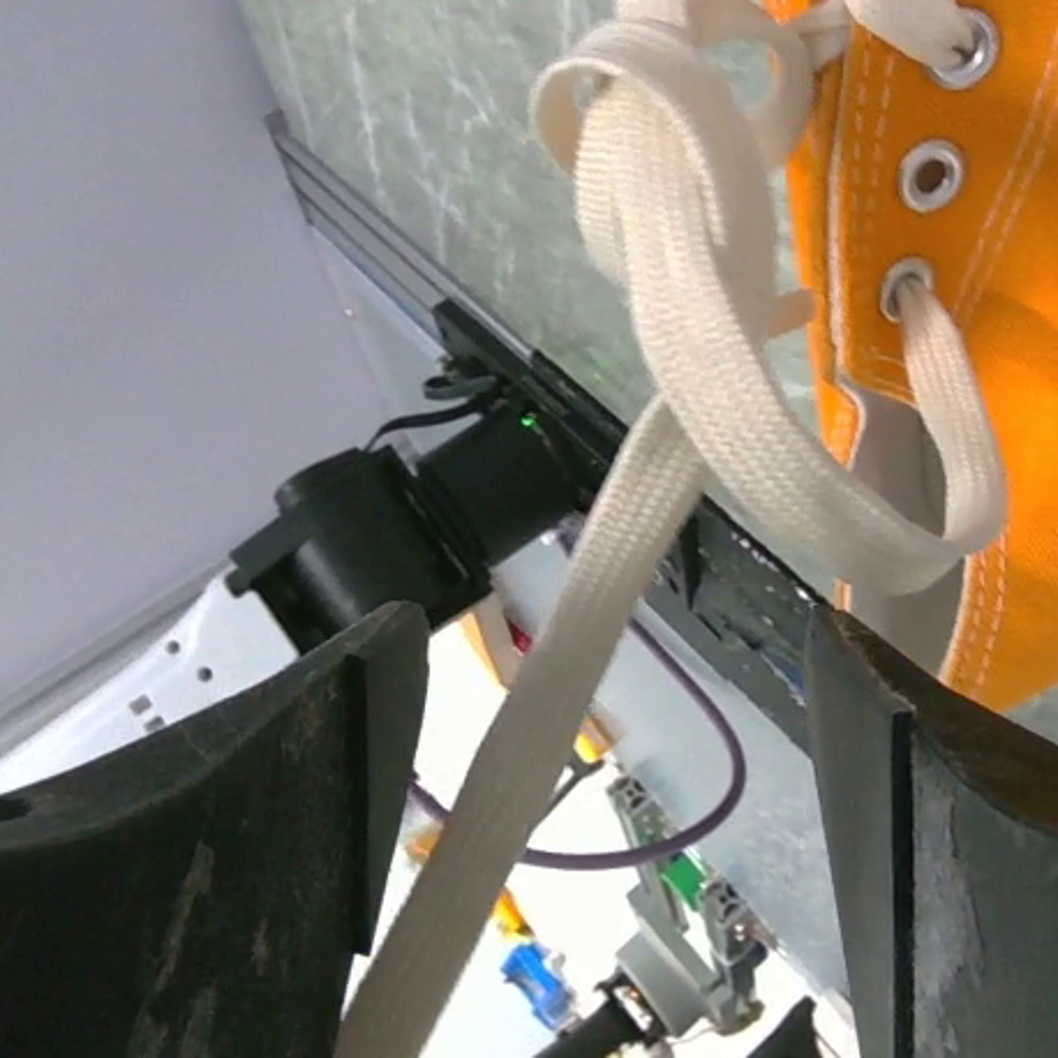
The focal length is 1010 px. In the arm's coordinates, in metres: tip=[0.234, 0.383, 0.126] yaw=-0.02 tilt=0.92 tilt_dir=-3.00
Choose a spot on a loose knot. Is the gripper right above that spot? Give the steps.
Loose knot: pixel (675, 158)
Going straight down, the gripper lands at: (906, 426)
Error right in the picture ≈ -0.014 m
Error up in the picture ≈ 0.064 m
Picture right, in the arm's axes = (cos(yaw), sin(yaw)) = (cos(-0.02), sin(-0.02)) = (1.000, -0.020)
Picture up, in the arm's axes = (-sin(yaw), cos(yaw)) = (0.020, 1.000)
Move = error right × picture right + error up × picture up = -0.014 × (1.000, -0.020) + 0.064 × (0.020, 1.000) = (-0.013, 0.064) m
New position = tip + move = (0.234, 0.383) + (-0.013, 0.064) = (0.221, 0.447) m
Distance to move = √((-0.013)² + 0.064²) = 0.065 m
Lined up (within 0.02 m)? 0.065 ≥ 0.02, so no
